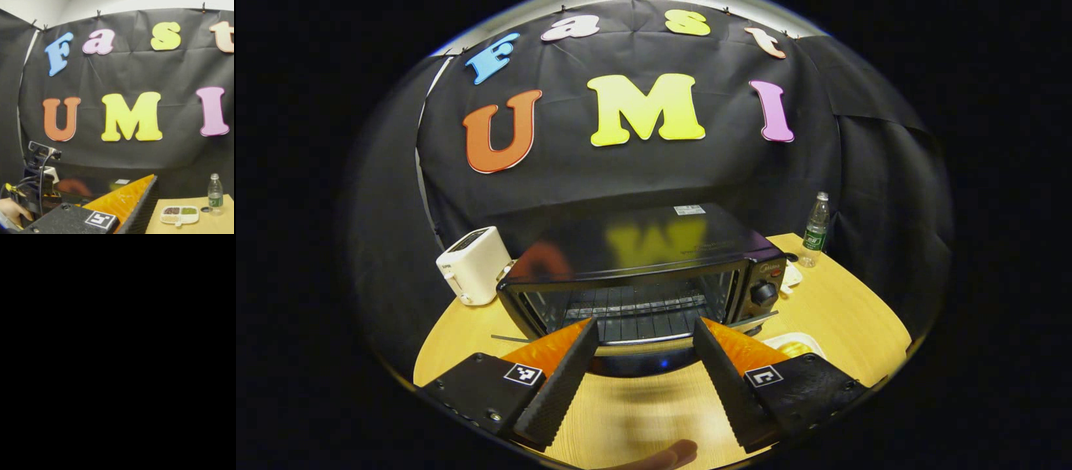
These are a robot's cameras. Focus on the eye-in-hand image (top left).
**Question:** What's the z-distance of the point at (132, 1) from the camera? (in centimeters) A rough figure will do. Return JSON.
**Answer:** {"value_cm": 113}

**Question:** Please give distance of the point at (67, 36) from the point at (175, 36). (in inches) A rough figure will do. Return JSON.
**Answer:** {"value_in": 34}

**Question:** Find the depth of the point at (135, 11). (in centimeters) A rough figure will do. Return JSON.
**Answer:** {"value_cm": 108}

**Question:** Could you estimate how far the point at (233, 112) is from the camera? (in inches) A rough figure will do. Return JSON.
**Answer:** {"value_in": 30}

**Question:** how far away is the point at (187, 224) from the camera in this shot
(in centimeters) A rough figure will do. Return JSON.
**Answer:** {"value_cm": 51}

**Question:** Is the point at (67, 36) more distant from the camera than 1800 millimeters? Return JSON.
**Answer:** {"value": false}

